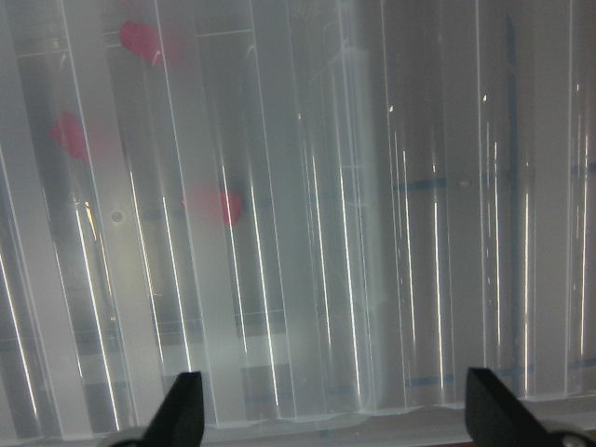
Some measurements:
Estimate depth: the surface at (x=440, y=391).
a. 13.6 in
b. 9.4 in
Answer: a.
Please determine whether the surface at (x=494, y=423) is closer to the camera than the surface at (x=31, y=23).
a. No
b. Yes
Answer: b.
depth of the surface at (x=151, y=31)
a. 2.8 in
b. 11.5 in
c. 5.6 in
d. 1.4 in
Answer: b.
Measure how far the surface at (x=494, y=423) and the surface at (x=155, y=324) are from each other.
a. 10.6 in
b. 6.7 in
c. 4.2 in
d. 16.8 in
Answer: a.
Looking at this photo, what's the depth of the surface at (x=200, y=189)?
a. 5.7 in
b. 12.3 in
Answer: b.
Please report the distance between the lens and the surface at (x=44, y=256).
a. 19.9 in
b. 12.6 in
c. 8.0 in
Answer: b.
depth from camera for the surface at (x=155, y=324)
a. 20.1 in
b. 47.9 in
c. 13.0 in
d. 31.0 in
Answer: c.
